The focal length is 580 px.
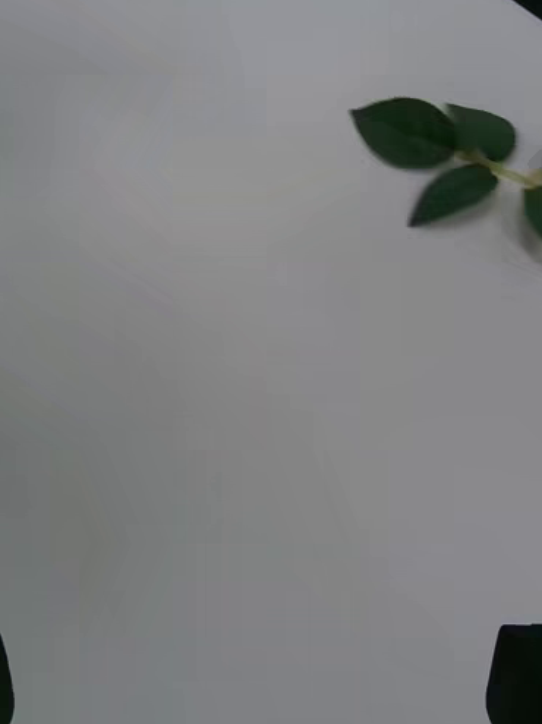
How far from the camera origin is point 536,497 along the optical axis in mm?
295

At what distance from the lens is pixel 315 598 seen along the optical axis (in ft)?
0.96

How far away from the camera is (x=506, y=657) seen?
0.10m

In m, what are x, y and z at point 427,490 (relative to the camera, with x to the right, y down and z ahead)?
(0.080, 0.066, 0.303)

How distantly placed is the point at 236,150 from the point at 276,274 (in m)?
0.10

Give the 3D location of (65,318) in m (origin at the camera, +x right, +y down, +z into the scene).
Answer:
(-0.134, -0.028, 0.367)

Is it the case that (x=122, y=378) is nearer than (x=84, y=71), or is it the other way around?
(x=122, y=378)

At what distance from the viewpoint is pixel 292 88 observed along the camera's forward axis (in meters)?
0.41

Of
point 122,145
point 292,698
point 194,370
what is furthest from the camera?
point 122,145

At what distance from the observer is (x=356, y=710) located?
273 millimetres

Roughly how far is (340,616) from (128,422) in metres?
0.16

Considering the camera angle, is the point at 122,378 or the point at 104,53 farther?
the point at 104,53

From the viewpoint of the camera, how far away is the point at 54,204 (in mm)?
400

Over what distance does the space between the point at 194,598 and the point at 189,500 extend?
0.166ft

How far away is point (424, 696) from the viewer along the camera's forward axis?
27.2 cm

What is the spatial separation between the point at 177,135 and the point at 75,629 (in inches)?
12.79

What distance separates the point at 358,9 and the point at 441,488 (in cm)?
34.9

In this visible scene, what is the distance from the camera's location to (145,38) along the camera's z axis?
17.50 inches

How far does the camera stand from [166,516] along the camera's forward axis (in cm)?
31.5

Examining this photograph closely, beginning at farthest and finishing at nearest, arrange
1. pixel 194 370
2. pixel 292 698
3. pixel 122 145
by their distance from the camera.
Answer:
pixel 122 145
pixel 194 370
pixel 292 698

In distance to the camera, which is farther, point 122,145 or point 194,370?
point 122,145

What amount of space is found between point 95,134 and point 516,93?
29.2 cm

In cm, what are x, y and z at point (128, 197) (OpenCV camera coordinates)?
(-9.9, -11.5, 39.3)
